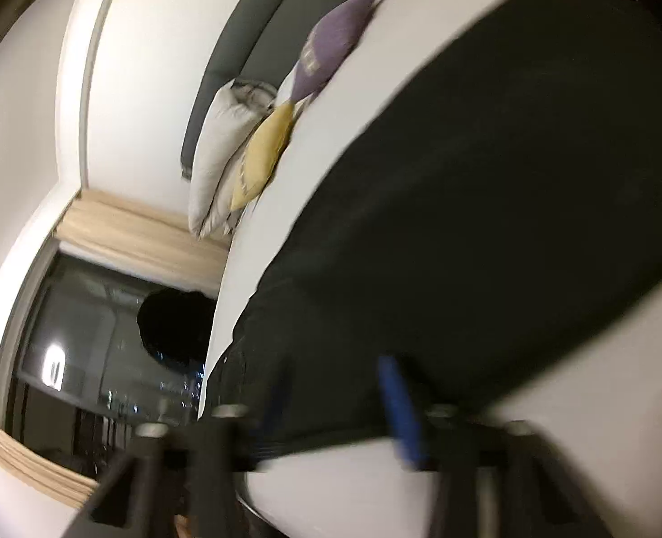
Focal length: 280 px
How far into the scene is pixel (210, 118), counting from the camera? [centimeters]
146.8 centimeters.
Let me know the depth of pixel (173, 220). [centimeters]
Depth: 263.4 centimeters.
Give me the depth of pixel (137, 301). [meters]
I'd say 2.288 meters.
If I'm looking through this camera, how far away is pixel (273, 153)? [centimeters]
95.3 centimeters, roughly.
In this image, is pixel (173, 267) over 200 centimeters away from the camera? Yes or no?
Yes
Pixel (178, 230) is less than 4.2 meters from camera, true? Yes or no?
Yes
